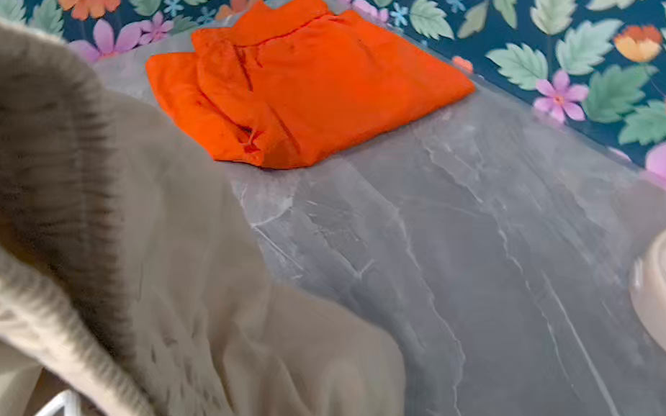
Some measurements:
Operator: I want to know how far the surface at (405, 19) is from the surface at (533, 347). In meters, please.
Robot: Just about 0.500m.
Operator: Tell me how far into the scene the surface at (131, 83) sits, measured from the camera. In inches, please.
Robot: I'd estimate 24.0in.
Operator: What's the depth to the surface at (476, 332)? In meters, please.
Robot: Maybe 0.416m.
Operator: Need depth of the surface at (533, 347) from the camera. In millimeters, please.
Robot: The camera is 414mm from the surface at (533, 347).
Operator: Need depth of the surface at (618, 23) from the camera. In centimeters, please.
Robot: Around 55.1cm.
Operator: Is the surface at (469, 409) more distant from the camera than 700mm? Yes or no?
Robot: no
